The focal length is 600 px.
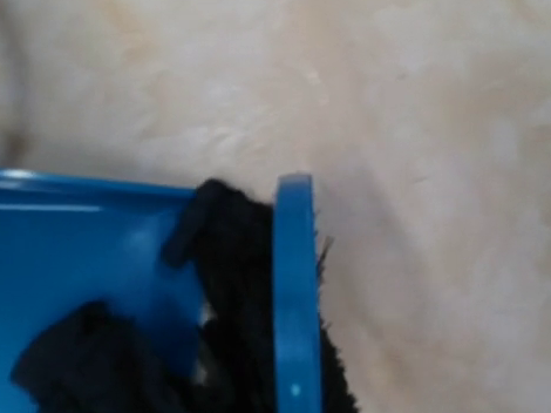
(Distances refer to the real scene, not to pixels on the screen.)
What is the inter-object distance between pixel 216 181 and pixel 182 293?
37mm

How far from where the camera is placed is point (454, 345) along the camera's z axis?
0.663 ft

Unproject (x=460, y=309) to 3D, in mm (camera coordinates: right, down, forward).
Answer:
(65, 36, 203)

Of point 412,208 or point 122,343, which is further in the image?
point 412,208

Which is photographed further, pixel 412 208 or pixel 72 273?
pixel 412 208

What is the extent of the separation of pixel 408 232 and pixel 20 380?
135 mm

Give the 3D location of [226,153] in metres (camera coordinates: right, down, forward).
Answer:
(-0.016, -0.017, 0.195)

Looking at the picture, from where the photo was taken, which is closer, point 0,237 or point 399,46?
point 0,237

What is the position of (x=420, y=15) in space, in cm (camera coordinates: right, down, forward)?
(5.3, -7.0, 21.0)

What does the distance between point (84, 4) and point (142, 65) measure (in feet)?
0.097

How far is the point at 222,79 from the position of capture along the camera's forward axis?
19.6 centimetres

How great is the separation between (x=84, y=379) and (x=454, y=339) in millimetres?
124

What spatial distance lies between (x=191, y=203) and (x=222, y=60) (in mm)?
50

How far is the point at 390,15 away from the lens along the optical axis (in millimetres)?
208

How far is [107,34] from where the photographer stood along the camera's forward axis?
7.52 inches

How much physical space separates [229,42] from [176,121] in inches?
1.28

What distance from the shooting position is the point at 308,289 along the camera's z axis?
4.58 inches

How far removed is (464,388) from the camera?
0.201 meters

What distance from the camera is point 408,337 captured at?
0.199 meters

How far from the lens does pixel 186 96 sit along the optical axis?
19.4 cm

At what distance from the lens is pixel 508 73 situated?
0.701ft
